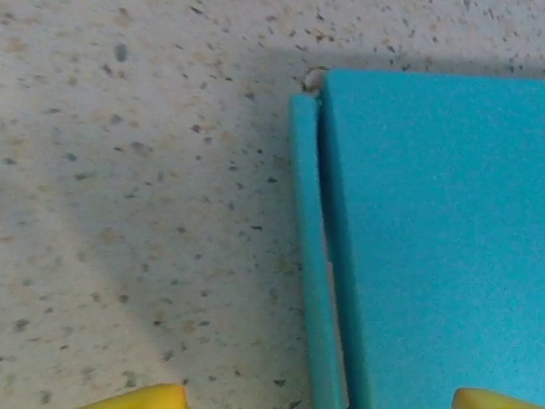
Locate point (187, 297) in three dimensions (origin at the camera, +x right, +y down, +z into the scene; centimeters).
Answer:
(-2.3, 2.5, 13.8)

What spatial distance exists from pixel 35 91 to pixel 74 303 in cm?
5.7

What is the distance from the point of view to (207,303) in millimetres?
139

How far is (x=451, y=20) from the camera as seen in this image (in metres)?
0.182

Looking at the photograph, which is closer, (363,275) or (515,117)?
(363,275)

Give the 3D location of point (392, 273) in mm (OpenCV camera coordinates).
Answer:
(32, 18, 130)

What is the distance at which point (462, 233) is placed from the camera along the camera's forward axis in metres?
0.137

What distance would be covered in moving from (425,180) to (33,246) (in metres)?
0.105

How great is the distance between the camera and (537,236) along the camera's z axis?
0.140 metres

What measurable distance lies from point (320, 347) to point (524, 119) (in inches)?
3.83

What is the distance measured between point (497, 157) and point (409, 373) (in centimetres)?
7.1

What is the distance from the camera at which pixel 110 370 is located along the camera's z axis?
0.423 ft

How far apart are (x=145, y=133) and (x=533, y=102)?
12.1 cm

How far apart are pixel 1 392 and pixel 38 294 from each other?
0.079 feet

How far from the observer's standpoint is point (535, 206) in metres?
0.144

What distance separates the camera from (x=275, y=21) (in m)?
0.163

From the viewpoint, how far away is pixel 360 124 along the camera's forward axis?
14.4 cm

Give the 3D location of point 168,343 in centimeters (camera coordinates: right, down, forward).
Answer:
(-2.7, 3.7, 13.4)

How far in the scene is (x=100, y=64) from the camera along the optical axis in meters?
0.146

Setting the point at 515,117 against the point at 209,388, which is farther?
the point at 515,117

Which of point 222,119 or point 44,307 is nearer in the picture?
point 44,307
